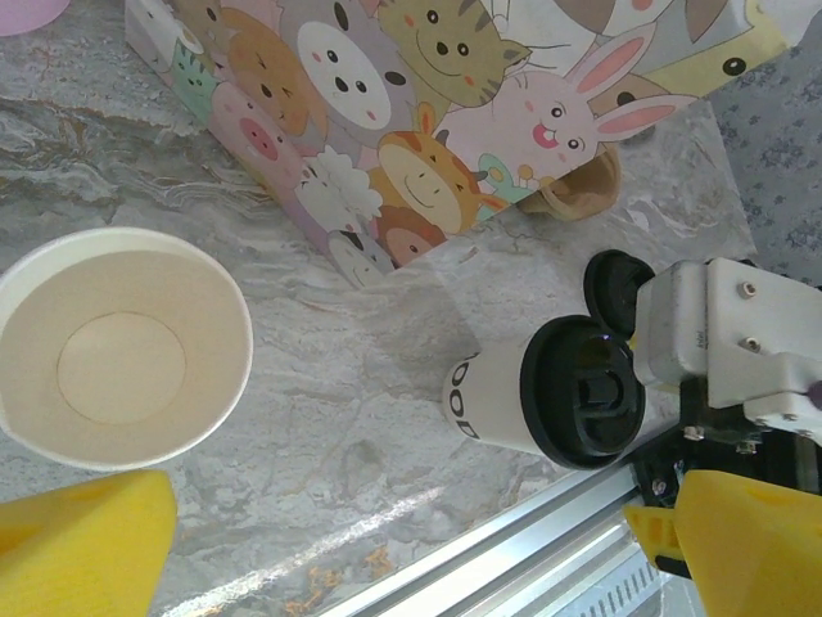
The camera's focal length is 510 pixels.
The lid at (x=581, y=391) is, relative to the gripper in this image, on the right.
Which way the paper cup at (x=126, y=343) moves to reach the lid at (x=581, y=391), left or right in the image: right.
